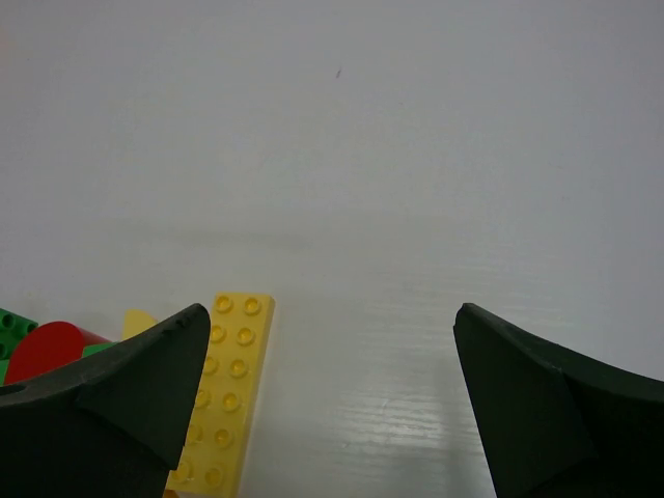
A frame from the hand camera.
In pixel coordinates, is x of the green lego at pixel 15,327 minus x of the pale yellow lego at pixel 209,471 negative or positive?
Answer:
negative
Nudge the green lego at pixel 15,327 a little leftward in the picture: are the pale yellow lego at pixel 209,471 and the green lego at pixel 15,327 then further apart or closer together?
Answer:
further apart
